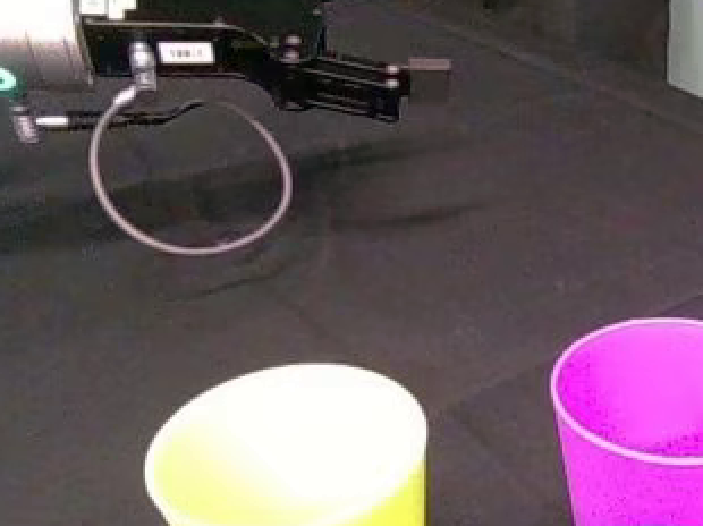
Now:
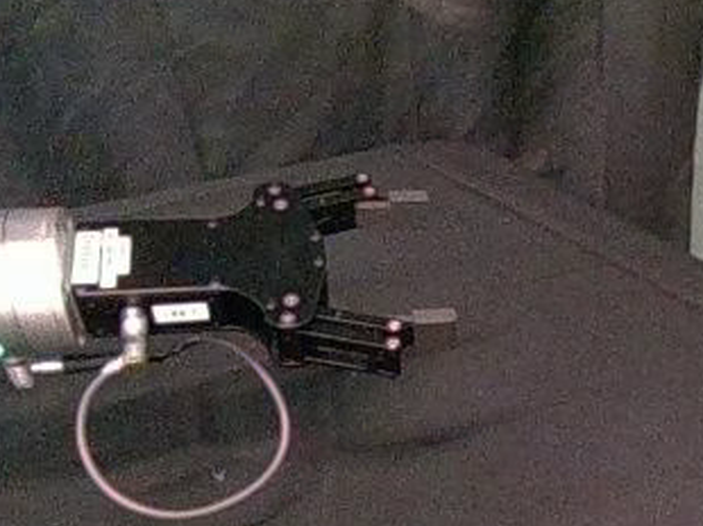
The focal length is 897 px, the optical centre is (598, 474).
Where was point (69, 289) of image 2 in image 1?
[78, 18]
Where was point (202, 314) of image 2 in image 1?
[207, 56]
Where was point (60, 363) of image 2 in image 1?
[64, 118]
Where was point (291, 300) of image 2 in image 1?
[293, 40]
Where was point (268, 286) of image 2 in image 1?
[270, 27]
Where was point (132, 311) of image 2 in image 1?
[140, 46]
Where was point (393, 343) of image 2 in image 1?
[392, 83]
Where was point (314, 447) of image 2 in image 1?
[313, 223]
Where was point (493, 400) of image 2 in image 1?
[480, 189]
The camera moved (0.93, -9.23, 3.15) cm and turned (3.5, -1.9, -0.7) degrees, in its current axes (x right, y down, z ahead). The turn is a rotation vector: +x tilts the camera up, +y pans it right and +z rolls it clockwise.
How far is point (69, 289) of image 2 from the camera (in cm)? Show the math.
Same point in image 1: (78, 18)
Lens distortion: too large to triangulate
Depth ≈ 34.7 cm
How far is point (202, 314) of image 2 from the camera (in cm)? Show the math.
Same point in image 1: (207, 56)
Lens distortion: small
With the camera's turn undone = (207, 56) rotated by (-3.5, 1.9, 0.7) degrees = (256, 122)
Shift in y = 122 − 314 = -192 px
Pixels from centre = 122 − 474 = -352 px
Depth = (focal length × move down − pixels from centre × move ahead) / shift = (897 × (-9.23) − (-352) × 3.15) / (-192) = (-8279.31 − (-1108.8)) / (-192) = -7170.51 / (-192) = 37.3 cm
